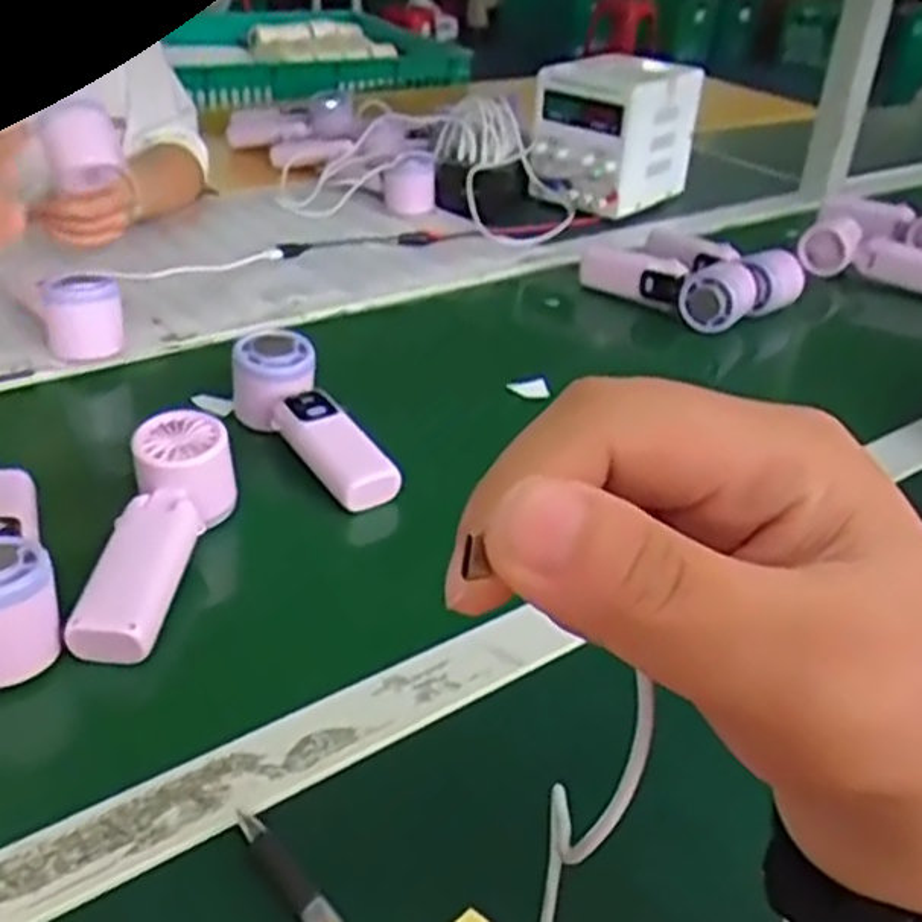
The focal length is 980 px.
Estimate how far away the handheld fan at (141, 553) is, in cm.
54.5
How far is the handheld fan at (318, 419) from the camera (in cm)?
67.1
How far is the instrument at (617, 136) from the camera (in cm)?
123.9
